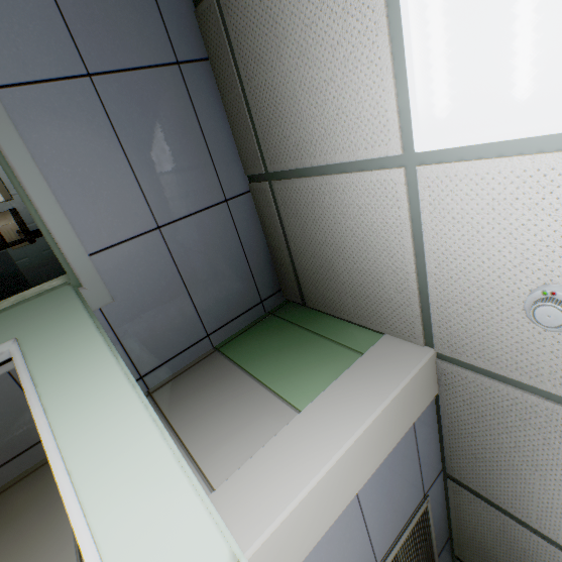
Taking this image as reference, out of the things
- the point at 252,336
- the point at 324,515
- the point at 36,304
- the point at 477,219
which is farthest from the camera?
the point at 252,336

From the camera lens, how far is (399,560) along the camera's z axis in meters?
1.92

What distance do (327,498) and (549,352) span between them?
1044 mm

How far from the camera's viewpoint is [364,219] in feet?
5.28

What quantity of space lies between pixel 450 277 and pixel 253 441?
1.17m

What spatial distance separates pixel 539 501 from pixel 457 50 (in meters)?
2.07

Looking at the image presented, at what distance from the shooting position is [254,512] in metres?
1.21

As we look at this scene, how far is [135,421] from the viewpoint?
1171 mm

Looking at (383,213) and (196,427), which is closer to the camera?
(383,213)

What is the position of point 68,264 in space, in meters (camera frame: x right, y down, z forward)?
(-1.12, -0.08, 1.73)

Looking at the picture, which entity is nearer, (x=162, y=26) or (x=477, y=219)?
(x=477, y=219)

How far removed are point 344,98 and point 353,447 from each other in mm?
1494

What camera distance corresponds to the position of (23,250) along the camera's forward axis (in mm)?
4578

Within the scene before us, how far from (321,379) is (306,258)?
800 millimetres

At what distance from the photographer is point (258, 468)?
4.46ft

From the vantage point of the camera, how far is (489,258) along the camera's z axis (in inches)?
48.1

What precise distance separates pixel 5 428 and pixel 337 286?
1.94 meters

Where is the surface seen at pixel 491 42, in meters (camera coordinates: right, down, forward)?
(0.62, -0.70, 0.93)

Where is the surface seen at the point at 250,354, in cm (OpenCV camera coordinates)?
(-20, 49, 214)

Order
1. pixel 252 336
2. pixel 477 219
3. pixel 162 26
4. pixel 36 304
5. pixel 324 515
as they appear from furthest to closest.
pixel 252 336 → pixel 162 26 → pixel 36 304 → pixel 324 515 → pixel 477 219

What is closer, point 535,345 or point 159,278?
point 535,345

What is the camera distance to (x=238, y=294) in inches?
94.2

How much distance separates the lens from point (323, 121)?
153 cm
